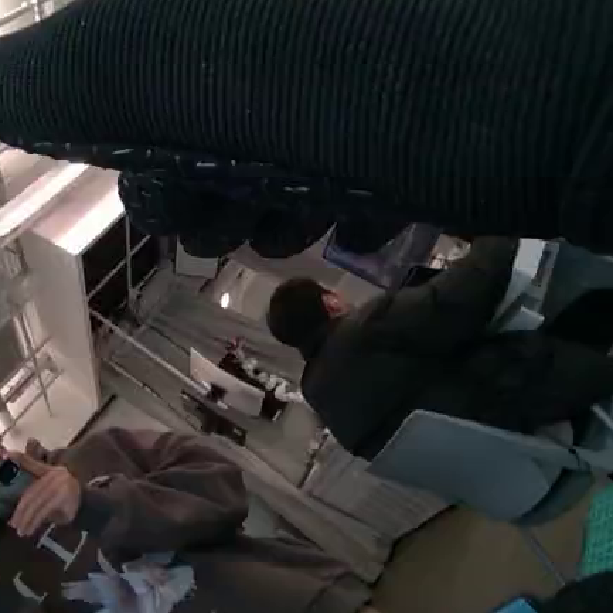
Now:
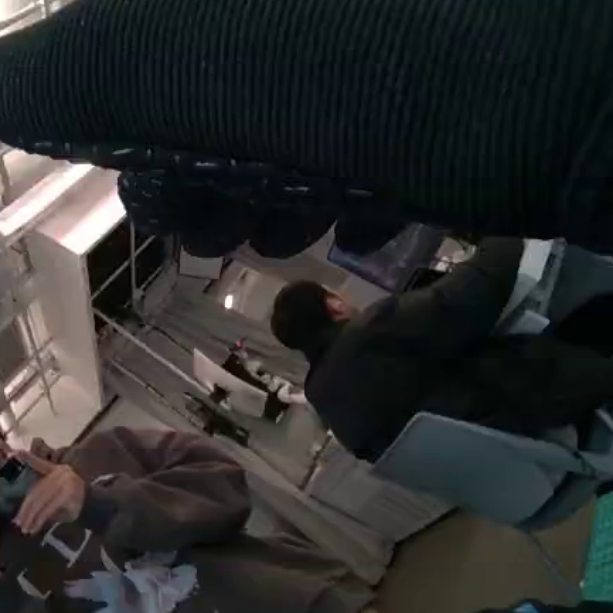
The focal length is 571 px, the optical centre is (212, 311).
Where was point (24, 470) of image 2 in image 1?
[20, 472]
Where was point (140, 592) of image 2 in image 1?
[137, 593]
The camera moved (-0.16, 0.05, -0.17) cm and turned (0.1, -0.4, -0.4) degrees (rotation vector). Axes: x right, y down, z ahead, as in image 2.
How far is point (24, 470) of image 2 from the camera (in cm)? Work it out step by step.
Same point in image 1: (20, 472)
Lens distortion: small
With the camera's turn undone = (20, 472) rotated by (-0.1, 0.4, 0.4) degrees = (23, 471)
Parallax in x = 23 - 24 = -1 px, too small to triangulate
Estimated depth ≈ 69.8 cm
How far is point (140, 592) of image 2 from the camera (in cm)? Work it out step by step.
Same point in image 1: (137, 593)
Lens distortion: small
With the camera's turn undone = (137, 593) rotated by (-0.1, 0.4, 0.4) degrees = (139, 593)
Parallax in x = 139 - 140 = -1 px, too small to triangulate
Estimated depth ≈ 72.2 cm
